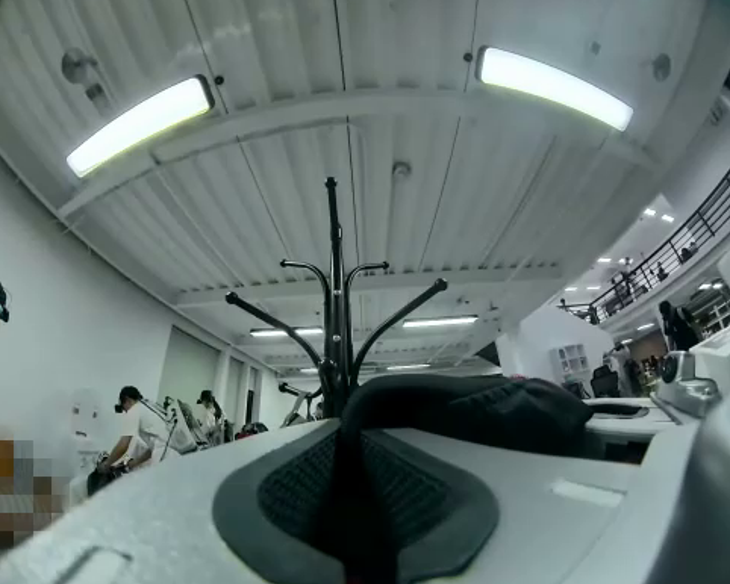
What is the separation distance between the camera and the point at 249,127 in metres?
1.090

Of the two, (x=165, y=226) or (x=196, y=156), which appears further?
(x=165, y=226)

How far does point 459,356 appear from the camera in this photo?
445.7cm

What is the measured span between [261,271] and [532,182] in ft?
9.699

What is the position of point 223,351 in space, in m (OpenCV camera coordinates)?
(-2.688, 1.118, 3.793)

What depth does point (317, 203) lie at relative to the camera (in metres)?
1.854

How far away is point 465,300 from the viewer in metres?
3.474

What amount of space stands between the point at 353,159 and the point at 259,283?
199.0 cm

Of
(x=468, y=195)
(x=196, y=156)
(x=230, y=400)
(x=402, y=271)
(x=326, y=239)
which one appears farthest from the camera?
(x=230, y=400)

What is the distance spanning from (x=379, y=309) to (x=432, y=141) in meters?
2.624

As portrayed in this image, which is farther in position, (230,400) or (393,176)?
(230,400)

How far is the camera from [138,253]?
1.956 meters

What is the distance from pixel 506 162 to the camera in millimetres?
1587

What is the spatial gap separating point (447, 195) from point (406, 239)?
61.3cm

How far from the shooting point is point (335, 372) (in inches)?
13.89

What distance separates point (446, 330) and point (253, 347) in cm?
360.1

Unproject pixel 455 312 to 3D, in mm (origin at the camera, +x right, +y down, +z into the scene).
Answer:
(1508, 328, 3712)

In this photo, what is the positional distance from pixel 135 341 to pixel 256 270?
1931mm

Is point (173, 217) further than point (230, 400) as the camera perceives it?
No

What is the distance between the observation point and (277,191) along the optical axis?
5.577 feet

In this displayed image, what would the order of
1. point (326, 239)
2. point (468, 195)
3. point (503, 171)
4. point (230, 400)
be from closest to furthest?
1. point (503, 171)
2. point (468, 195)
3. point (326, 239)
4. point (230, 400)

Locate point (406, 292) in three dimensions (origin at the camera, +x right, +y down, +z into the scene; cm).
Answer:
(59.6, 0.7, 326.3)

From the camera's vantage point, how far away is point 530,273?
2877mm
